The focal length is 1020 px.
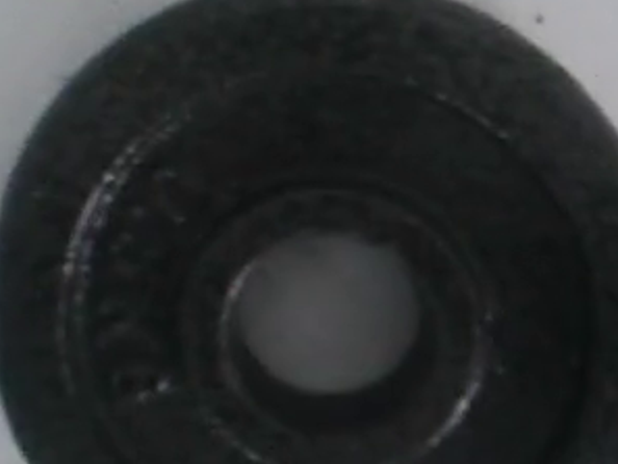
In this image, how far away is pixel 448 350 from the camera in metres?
0.140

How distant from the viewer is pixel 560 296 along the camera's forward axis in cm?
13.8

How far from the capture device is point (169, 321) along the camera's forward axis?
140 mm

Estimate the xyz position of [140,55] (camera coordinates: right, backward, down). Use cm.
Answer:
(-2.2, -13.1, -2.3)

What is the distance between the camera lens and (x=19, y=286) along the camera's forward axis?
13.7 cm

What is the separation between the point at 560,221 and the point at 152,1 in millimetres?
63

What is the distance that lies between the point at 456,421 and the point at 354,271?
0.025 m

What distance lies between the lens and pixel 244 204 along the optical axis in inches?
5.35

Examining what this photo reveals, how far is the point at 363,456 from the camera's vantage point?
0.143 metres

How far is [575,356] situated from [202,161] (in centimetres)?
5.7

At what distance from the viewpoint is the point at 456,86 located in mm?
131

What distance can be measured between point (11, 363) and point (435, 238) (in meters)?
0.059

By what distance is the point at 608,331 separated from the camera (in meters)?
0.137

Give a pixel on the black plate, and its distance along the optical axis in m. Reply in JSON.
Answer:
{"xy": [537, 223], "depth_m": 0.136}

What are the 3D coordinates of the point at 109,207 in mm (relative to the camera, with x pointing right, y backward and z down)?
(-26, -135, -3)
